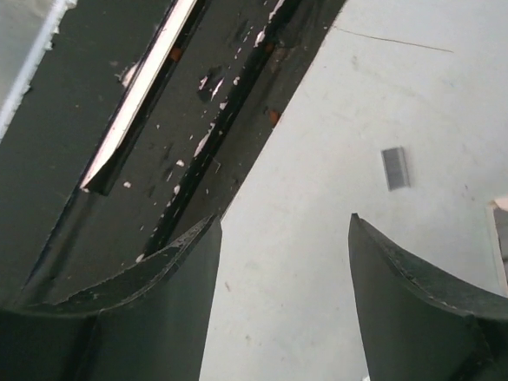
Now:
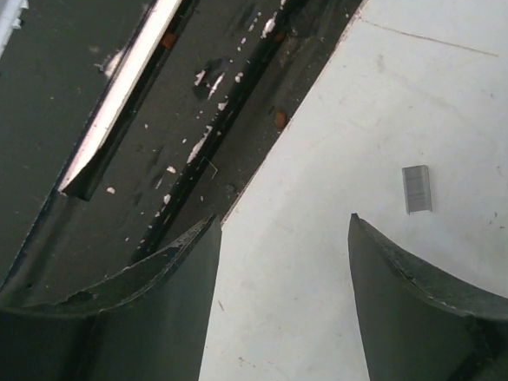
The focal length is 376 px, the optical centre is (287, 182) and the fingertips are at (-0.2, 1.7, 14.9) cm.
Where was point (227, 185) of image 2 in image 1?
[229, 178]
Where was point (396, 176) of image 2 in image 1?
[376, 158]
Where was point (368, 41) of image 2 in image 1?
[344, 45]
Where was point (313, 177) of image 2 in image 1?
[305, 163]
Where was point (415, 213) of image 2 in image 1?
[396, 189]
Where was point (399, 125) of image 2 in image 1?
[375, 114]
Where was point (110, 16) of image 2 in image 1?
[127, 36]
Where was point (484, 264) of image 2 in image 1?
[461, 233]
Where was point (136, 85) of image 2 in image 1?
[149, 93]
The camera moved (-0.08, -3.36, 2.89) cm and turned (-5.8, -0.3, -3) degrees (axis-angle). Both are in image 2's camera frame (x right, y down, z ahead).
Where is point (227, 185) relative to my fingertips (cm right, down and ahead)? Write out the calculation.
Match in image 1: (229, 178)
Lens distortion: small
Without the rotation = (229, 178) rotated by (5.8, 0.3, 3) degrees = (232, 137)
Disparity in y = 137 - 185 = -48 px
Pixels from centre = 137 - 182 = -45 px
Depth = (focal length × move down - pixels from centre × move ahead) / disparity = (376 × (-3.36) - (-45) × 2.89) / (-48) = (-1263.36 - (-130.05)) / (-48) = -1133.31 / (-48) = 23.6 cm
Right of the camera = (x - centre x) × depth / focal length = (227 - 287) × 23.6 / 376 = -3.8 cm
Down from the camera = (y - centre y) × depth / focal length = (185 - 182) × 23.6 / 376 = 0.2 cm
Offset = (right, down, depth) - fingertips = (-3.8, 0.2, 23.6) - (-0.2, 1.7, 14.9) = (-3.6, -1.5, 8.7) cm
Would the fingertips close on that exact spot? no
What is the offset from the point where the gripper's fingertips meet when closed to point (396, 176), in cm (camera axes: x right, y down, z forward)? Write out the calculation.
Match in image 1: (376, 158)
Lens distortion: small
Without the rotation = (376, 158) rotated by (5.8, 0.3, 3) degrees = (381, 124)
Disparity in y = 124 - 176 = -52 px
Pixels from centre = 124 - 182 = -58 px
Depth = (focal length × move down - pixels from centre × move ahead) / disparity = (376 × (-3.36) - (-58) × 2.89) / (-52) = (-1263.36 - (-167.62)) / (-52) = -1095.74 / (-52) = 21.1 cm
Right of the camera = (x - centre x) × depth / focal length = (396 - 287) × 21.1 / 376 = 6.1 cm
Down from the camera = (y - centre y) × depth / focal length = (176 - 182) × 21.1 / 376 = -0.3 cm
Offset = (right, down, depth) - fingertips = (6.1, -0.3, 21.1) - (-0.2, 1.7, 14.9) = (6.3, -2.0, 6.2) cm
Would the fingertips close on that exact spot? no
